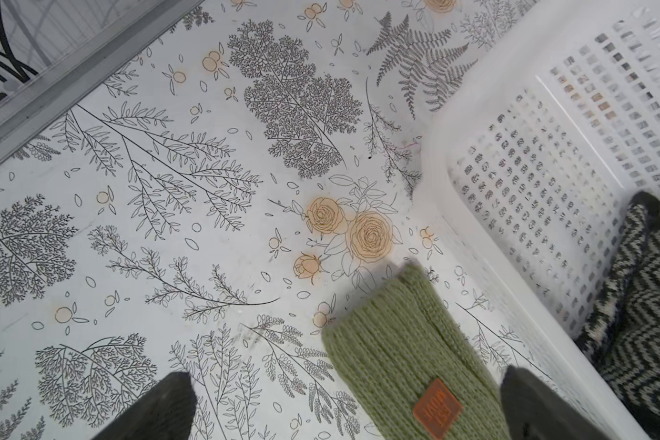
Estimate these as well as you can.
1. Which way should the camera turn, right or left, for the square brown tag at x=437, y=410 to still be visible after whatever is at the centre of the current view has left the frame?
right
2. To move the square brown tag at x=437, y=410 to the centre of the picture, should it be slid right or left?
left
